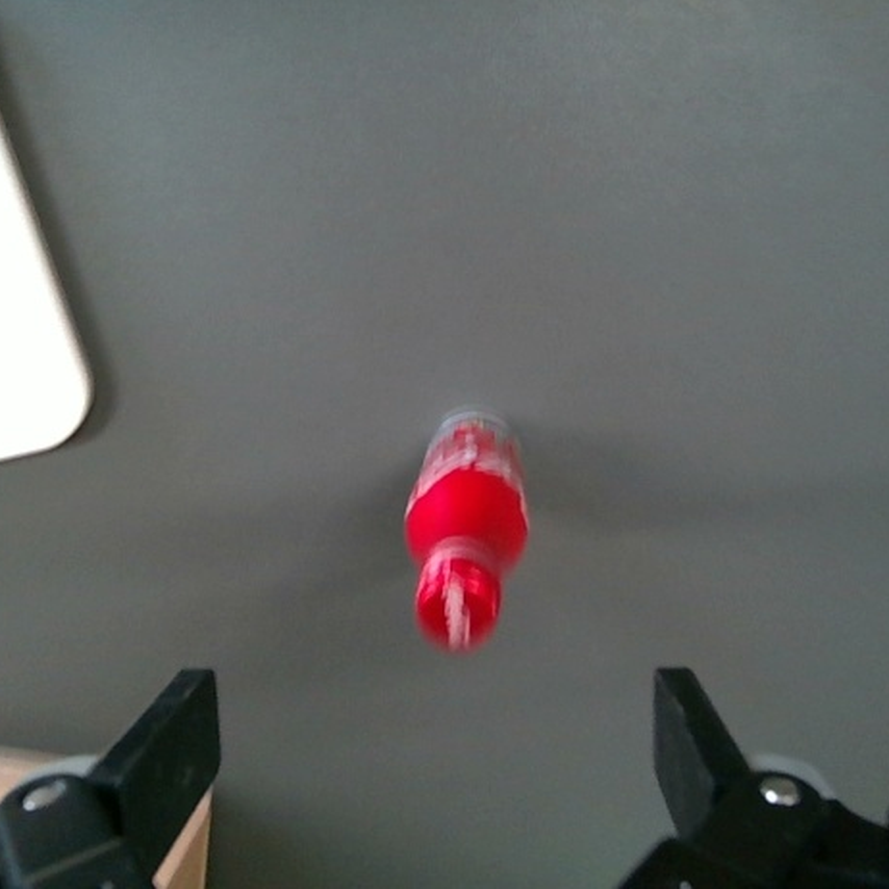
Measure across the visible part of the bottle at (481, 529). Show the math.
Physical size ~ 4.7 cm
Endpoints: (406, 529), (526, 529)
Size in the image = 526 - 406 = 120 px
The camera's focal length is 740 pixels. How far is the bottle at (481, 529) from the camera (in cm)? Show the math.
Depth = focal length * physical size / size in the image = 740 * 4.7 / 120 = 29.0 cm
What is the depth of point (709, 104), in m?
0.360
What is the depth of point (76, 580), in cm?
41.6
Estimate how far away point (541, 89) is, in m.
0.359
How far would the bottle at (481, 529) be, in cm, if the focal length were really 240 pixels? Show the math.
Depth = focal length * physical size / size in the image = 240 * 4.7 / 120 = 9.4 cm
